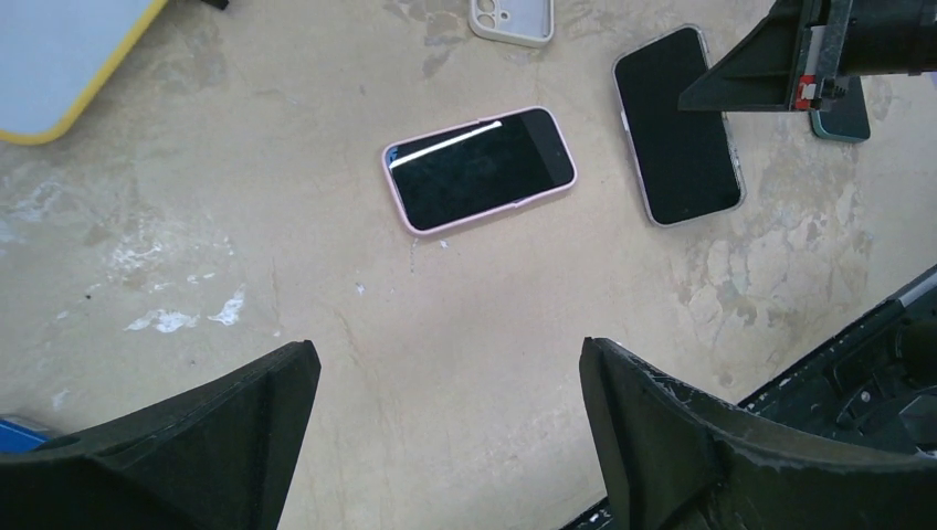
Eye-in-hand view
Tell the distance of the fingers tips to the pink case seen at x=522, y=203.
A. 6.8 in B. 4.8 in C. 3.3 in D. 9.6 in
D

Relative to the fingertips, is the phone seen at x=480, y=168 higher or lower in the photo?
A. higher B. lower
A

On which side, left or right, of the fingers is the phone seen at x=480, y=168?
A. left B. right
B

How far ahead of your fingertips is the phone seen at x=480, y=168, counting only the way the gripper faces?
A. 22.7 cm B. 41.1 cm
A

